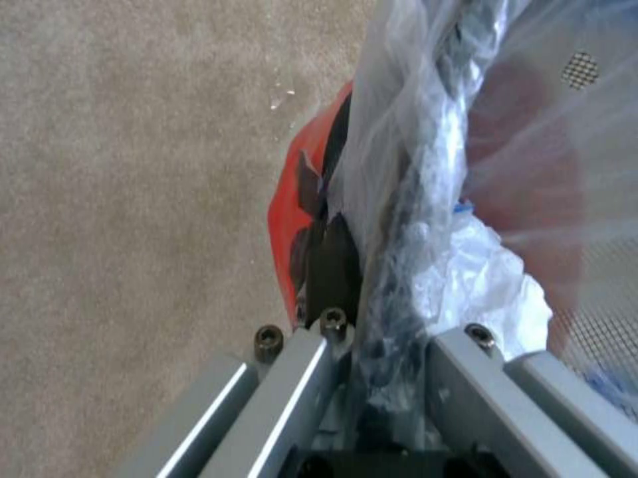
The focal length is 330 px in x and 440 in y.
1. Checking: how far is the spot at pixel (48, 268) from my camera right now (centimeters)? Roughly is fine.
The spot at pixel (48, 268) sits about 40 centimeters away.
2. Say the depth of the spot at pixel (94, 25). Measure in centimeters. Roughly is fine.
Roughly 45 centimeters from the viewpoint.
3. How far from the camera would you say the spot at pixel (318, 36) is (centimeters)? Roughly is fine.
It's roughly 59 centimeters from the lens.
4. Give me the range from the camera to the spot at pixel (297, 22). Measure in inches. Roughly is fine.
It's 23 inches away.
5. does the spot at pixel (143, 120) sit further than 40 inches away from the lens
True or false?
false
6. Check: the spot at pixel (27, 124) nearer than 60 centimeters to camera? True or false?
true
